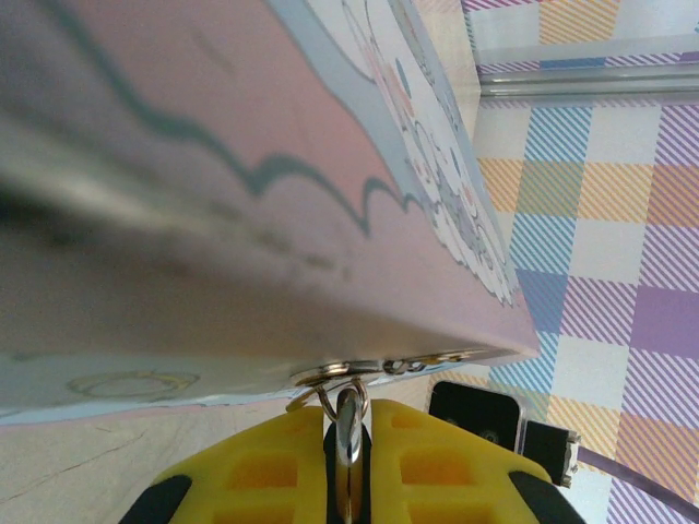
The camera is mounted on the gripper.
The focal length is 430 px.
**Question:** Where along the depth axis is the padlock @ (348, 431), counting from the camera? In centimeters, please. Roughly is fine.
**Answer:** It's about 7 centimeters away.

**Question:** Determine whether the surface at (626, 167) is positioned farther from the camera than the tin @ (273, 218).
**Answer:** Yes.

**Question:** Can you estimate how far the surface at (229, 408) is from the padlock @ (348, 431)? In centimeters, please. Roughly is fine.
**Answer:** My estimate is 16 centimeters.

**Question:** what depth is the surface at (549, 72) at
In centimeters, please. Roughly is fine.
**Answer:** Maybe 65 centimeters.

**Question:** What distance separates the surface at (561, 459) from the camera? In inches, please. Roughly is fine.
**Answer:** I'd estimate 7 inches.

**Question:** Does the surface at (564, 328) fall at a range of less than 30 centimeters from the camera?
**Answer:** No.

